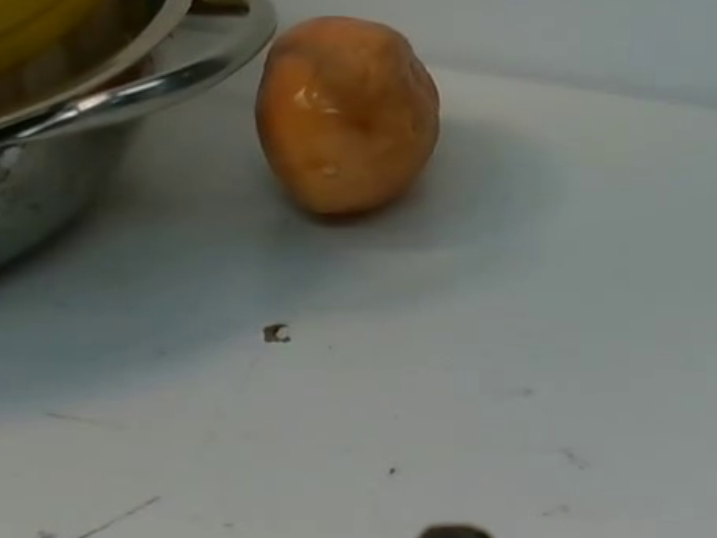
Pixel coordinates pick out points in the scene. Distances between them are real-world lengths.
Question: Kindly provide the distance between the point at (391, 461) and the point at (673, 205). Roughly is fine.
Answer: 169 millimetres

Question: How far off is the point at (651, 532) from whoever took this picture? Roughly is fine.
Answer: 351 millimetres

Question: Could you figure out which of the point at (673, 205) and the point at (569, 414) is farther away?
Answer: the point at (673, 205)

